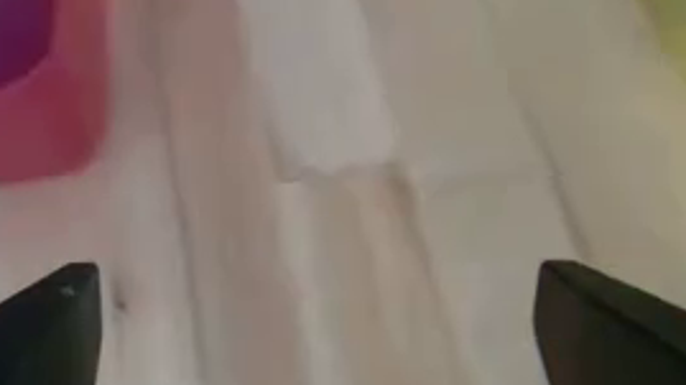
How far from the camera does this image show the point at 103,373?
10.14 inches

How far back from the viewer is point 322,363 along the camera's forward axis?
0.838 ft

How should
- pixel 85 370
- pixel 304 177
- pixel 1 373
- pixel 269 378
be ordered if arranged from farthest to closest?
pixel 304 177
pixel 269 378
pixel 85 370
pixel 1 373

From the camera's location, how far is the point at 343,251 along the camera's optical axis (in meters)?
0.270

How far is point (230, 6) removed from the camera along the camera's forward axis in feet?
1.031

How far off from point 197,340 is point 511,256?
0.102 m

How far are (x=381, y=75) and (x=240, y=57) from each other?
0.053 meters

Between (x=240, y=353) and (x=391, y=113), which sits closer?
(x=240, y=353)

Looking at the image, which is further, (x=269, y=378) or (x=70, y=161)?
(x=70, y=161)

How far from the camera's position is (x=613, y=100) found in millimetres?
286

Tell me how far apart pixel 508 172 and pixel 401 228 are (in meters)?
0.040

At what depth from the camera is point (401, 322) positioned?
10.19 inches

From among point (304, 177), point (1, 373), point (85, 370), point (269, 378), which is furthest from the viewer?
point (304, 177)

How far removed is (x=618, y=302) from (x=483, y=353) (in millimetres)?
163

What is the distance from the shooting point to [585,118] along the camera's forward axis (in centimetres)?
28.4

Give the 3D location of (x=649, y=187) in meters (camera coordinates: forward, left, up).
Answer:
(0.272, -0.096, 0.002)

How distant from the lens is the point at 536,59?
0.295 meters

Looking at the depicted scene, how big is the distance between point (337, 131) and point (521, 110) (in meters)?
0.062

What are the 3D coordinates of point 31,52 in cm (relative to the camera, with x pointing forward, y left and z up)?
(25.4, 9.9, 4.5)

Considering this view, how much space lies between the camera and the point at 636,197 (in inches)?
10.68

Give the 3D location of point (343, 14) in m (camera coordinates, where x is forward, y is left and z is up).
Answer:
(0.309, 0.001, 0.067)

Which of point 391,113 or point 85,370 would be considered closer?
point 85,370

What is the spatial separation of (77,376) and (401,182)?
194 millimetres
